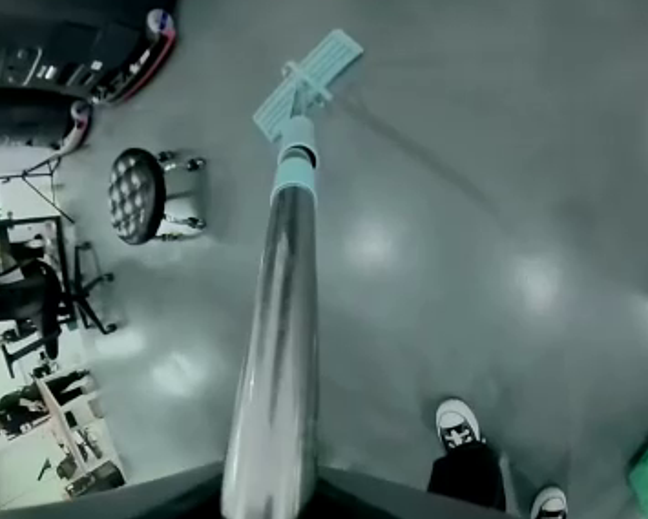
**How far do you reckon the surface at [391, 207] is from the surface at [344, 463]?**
They're about 84.4cm apart.

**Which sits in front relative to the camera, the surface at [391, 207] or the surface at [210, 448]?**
That would be the surface at [391, 207].

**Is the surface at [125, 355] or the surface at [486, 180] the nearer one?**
The surface at [486, 180], I think.

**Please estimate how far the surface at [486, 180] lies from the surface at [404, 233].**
Best guess: 22.5cm.

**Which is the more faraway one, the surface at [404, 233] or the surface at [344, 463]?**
The surface at [344, 463], by depth.

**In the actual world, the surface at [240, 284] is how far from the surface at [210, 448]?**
Straight line: 100.0cm.

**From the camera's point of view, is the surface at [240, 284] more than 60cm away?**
yes

